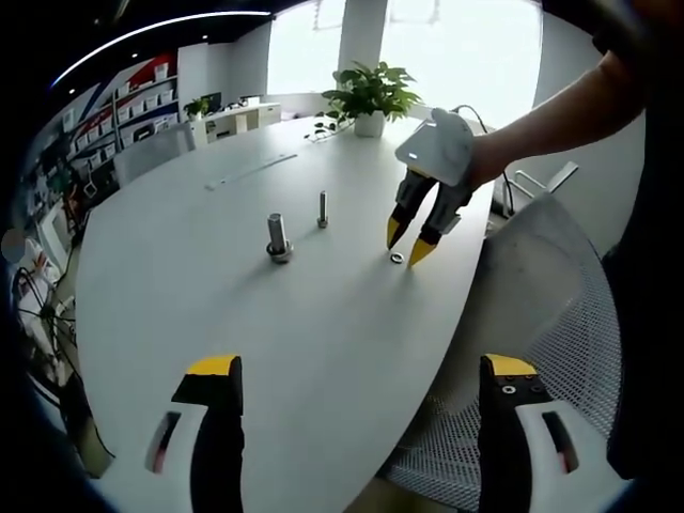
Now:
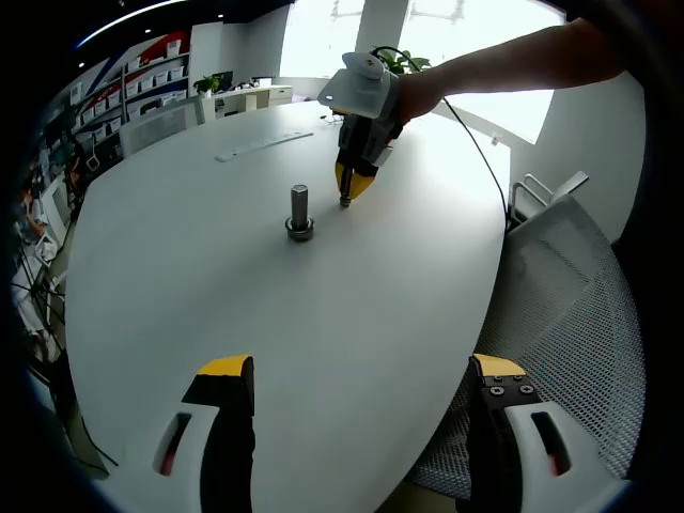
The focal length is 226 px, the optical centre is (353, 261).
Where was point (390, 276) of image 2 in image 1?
[363, 290]
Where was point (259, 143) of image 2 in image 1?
[247, 169]
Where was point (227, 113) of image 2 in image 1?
[219, 134]
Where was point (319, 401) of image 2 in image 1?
[297, 403]
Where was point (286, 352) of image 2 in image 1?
[270, 361]
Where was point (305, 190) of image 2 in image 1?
[279, 219]
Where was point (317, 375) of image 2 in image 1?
[296, 381]
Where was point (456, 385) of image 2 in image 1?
[427, 388]
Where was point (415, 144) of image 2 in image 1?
hidden
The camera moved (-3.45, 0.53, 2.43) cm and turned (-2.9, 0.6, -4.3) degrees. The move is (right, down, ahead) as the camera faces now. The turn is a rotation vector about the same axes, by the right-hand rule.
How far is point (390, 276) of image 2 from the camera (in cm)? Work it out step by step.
Match in image 1: (363, 290)
Lens distortion: small
With the camera's turn undone = (363, 290) rotated by (2.9, -0.6, 4.3) degrees = (359, 279)
Parallax in x = 359 - 390 = -31 px
Pixels from centre = 359 - 353 = 6 px
Depth = (focal length · move right - pixels from centre · move ahead) / parallax = (226 · (-3.45) - 6 · 2.43) / (-31) = (-779.7 - 14.58) / (-31) = -794.28 / (-31) = 25.6 cm
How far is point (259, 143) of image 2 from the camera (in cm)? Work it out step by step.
Match in image 1: (247, 169)
Lens distortion: too large to triangulate
Depth ≈ 50.2 cm
